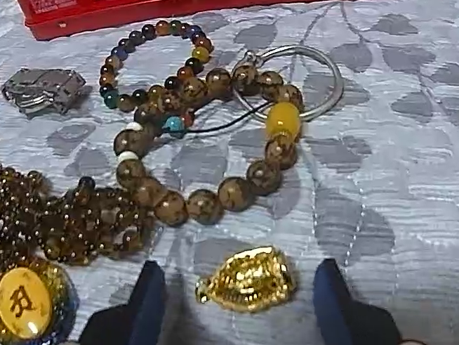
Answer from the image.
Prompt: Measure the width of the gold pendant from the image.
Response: Probably around 1.9cm.

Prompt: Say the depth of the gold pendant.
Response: It's roughly 12.0cm from the lens.

